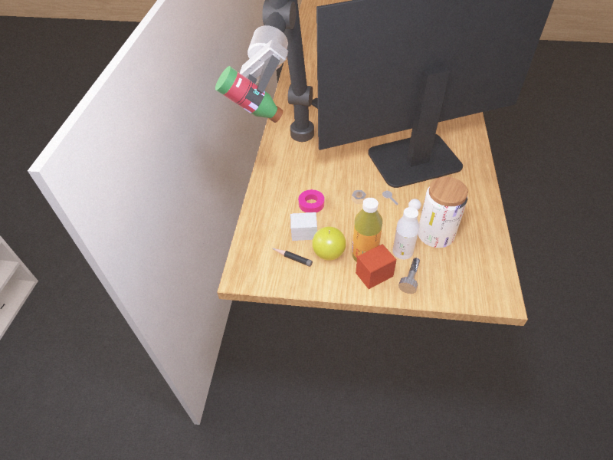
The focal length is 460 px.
Relative to the camera, the jar at (442, 211) sits at a depth of 962 millimeters.
The camera is separated from the bottle at (247, 95) by 838 millimeters.
In this image, the depth of the spot at (127, 68) is roughly 1013 millimeters.
Of the spot at (142, 307) and the spot at (499, 179), the one in front from the camera's view is the spot at (142, 307).
